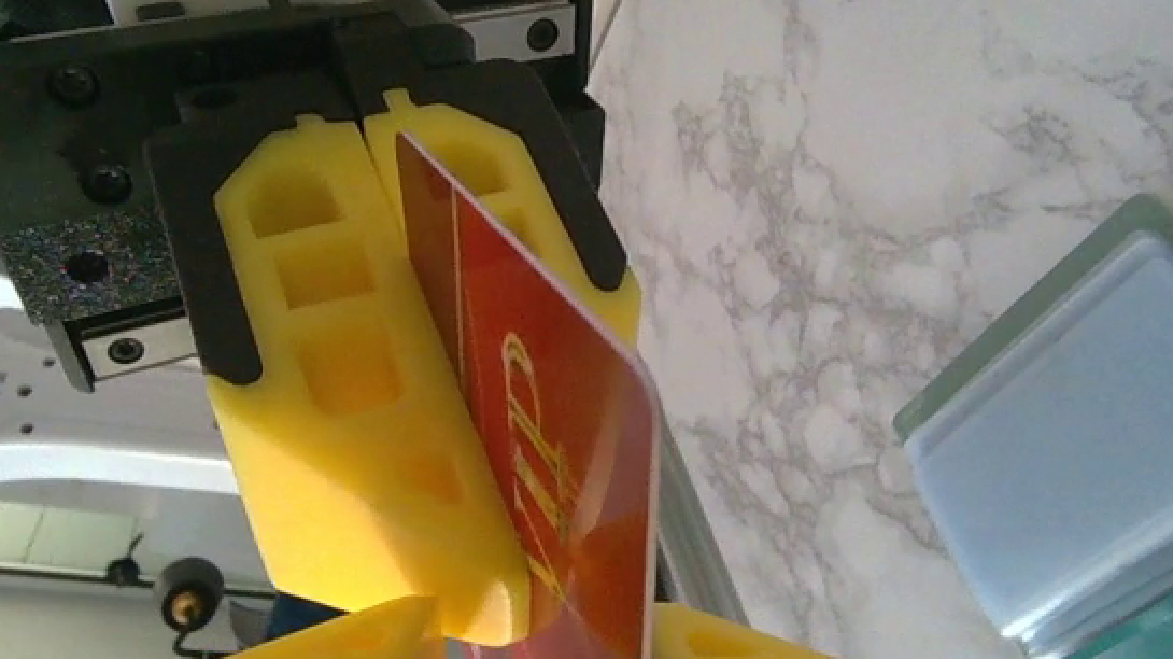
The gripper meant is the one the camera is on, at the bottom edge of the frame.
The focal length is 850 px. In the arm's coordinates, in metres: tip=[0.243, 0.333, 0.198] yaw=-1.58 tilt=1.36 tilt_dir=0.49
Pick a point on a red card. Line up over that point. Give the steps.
Red card: at (567, 433)
Going straight down, the gripper lands at: (538, 640)
Offset right in the image ≈ 0.034 m
Offset up in the image ≈ 0.006 m
Image right, in the arm's axes = (cos(yaw), sin(yaw)) = (cos(-1.58), sin(-1.58)) = (-0.009, -1.000)
Image up, in the arm's axes = (-sin(yaw), cos(yaw)) = (1.000, -0.009)
Move = offset right · image right + offset up · image up = 0.034 · (-0.009, -1.000) + 0.006 · (1.000, -0.009) = (0.006, -0.034) m
New position = tip + move = (0.243, 0.333) + (0.006, -0.034) = (0.249, 0.299) m
Length of the move = √(0.006² + (-0.034)²) = 0.035 m
Already lined up (within 0.02 m)? 0.035 ≥ 0.02, so no
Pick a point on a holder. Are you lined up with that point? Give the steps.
Holder: at (1083, 477)
Going straight down, the gripper lands at: (538, 640)
Offset right in the image ≈ -0.039 m, after correcting for the viewing angle (in raw pixels, the point is right of the landing spot)
Offset up in the image ≈ 0.065 m
Image right, in the arm's axes = (cos(yaw), sin(yaw)) = (cos(-1.58), sin(-1.58)) = (-0.009, -1.000)
Image up, in the arm's axes = (-sin(yaw), cos(yaw)) = (1.000, -0.009)
Move = offset right · image right + offset up · image up = -0.039 · (-0.009, -1.000) + 0.065 · (1.000, -0.009) = (0.065, 0.038) m
New position = tip + move = (0.243, 0.333) + (0.065, 0.038) = (0.308, 0.371) m
Length of the move = √(0.065² + 0.038²) = 0.075 m
Lined up (within 0.02 m)? 0.075 ≥ 0.02, so no
